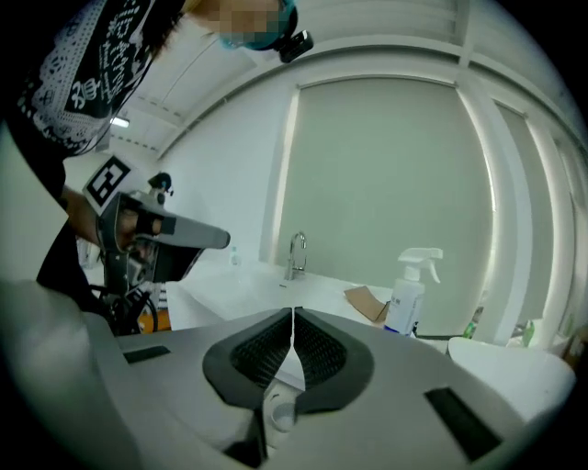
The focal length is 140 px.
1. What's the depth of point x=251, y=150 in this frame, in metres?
Roughly 0.998 m.
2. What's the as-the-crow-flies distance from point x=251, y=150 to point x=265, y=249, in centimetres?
Roughly 83.3 cm.
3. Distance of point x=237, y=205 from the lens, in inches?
The depth is 39.3 in.
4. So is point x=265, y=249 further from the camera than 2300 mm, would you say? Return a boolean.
false
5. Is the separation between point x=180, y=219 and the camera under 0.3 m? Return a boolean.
true
